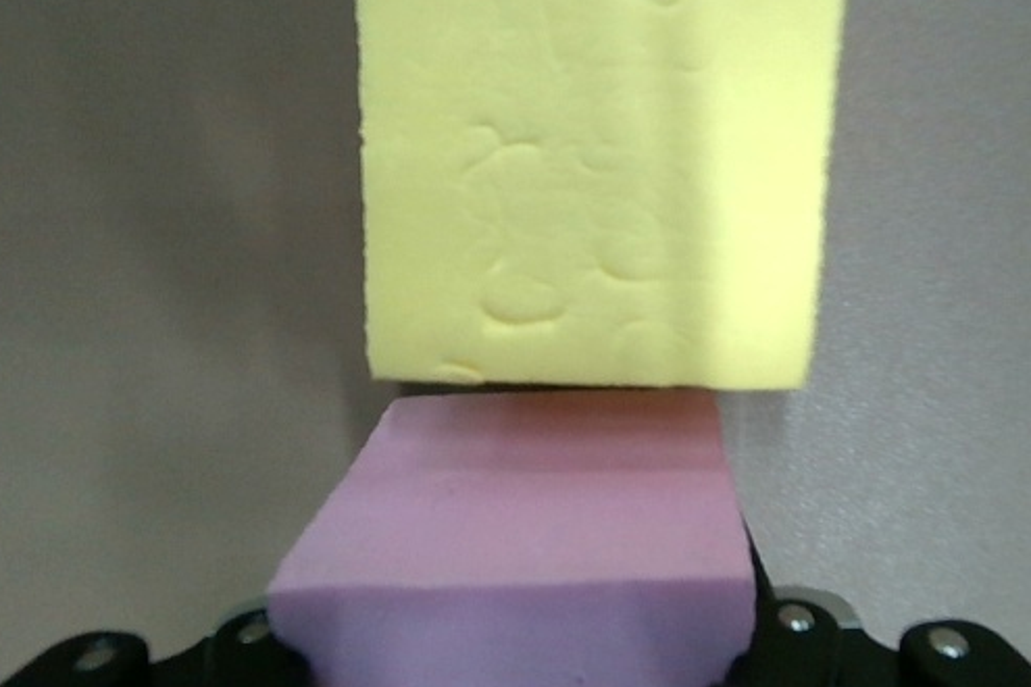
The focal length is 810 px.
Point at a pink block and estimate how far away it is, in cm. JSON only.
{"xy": [521, 575], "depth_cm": 10.0}
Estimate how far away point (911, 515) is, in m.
0.174
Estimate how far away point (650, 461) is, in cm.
12.6
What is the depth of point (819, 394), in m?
0.170
